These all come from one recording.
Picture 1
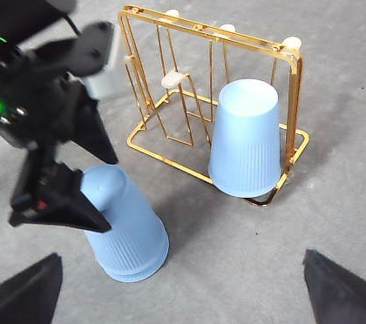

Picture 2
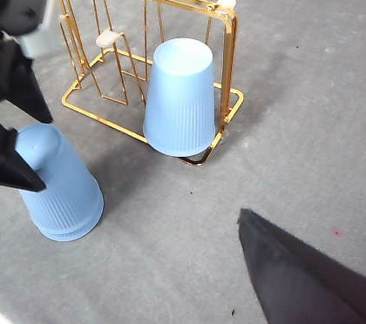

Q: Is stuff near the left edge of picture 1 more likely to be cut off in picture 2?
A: yes
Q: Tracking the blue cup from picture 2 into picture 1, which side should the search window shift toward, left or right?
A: right
